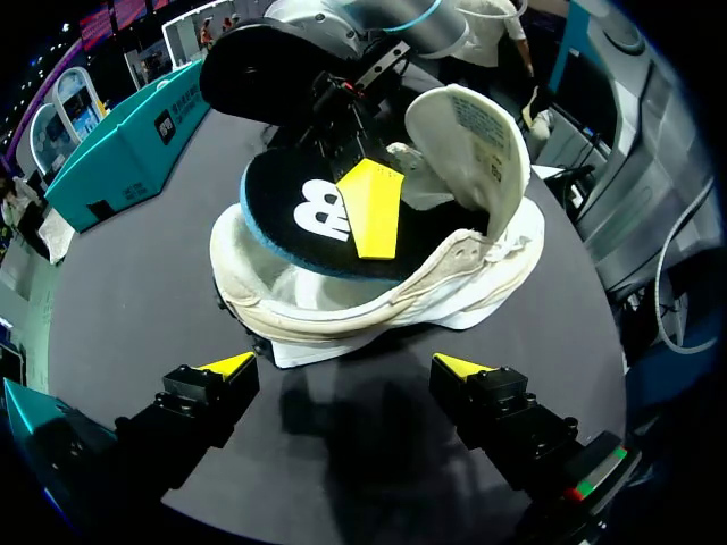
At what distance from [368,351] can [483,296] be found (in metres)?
0.096

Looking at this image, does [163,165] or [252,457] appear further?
[163,165]

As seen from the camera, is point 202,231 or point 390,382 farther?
point 202,231

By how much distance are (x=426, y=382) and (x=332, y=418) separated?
7.8 cm

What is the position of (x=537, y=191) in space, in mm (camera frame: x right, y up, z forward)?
(281, 125, 277)

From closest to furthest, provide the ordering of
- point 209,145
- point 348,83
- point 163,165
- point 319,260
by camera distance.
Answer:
point 319,260 < point 348,83 < point 163,165 < point 209,145

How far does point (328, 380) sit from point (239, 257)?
121mm

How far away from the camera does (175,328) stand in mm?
183

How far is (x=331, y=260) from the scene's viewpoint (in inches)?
3.38

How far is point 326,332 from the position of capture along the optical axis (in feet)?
0.368

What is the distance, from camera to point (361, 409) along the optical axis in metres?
0.161

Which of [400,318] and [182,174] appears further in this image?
[182,174]

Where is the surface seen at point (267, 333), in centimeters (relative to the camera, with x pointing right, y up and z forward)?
(-4.4, -3.1, 11.2)

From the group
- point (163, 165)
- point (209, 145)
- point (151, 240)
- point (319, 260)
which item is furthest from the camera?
point (209, 145)

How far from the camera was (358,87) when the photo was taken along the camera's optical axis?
4.14 inches

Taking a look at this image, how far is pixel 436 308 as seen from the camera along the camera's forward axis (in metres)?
0.136

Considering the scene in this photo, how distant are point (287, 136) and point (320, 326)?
12.0 cm

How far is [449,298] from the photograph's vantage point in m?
0.136

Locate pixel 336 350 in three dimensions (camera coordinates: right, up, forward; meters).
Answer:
(-0.014, -0.057, 0.169)

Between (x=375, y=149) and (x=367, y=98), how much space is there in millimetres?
49

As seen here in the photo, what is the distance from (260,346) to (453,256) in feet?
0.516

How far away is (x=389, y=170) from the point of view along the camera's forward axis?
9.6cm

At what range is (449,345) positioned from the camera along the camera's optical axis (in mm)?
183
